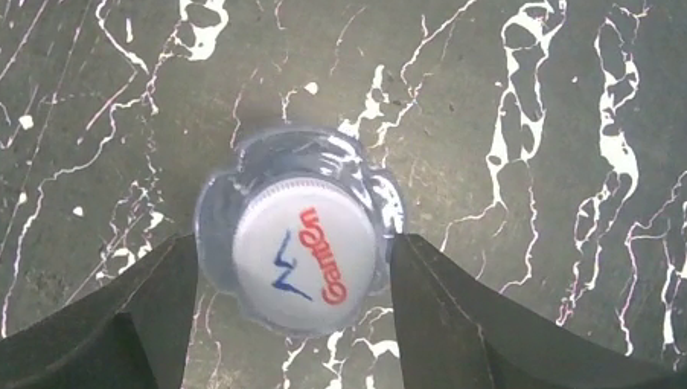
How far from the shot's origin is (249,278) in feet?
0.442

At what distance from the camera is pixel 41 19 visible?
299mm

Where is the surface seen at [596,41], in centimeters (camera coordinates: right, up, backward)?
(12.6, 7.6, -33.4)

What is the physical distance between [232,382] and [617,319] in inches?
7.75

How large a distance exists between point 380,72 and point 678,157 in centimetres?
15.9

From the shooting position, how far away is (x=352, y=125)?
1.054 ft

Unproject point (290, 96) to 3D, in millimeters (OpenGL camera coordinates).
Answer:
(-26, 47, -317)

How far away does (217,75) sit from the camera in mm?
311

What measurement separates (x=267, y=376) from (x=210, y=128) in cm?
12.4

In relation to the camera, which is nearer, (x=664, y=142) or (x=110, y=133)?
(x=110, y=133)

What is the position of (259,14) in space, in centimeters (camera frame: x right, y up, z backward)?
(-4.1, 8.6, -31.2)

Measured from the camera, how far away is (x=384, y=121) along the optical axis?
323 millimetres

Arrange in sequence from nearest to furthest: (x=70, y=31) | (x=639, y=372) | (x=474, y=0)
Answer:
(x=639, y=372) < (x=70, y=31) < (x=474, y=0)

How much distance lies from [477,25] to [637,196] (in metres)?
0.119

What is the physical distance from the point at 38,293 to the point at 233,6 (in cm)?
16.6

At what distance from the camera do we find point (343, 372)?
33.1 centimetres

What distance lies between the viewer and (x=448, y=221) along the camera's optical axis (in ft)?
1.089

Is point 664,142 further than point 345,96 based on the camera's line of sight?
Yes

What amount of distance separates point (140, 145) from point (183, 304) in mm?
184

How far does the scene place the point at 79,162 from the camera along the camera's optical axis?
0.307 metres

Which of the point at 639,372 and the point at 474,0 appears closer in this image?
the point at 639,372

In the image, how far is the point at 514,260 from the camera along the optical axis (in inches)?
13.30

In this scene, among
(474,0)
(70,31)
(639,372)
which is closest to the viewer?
(639,372)
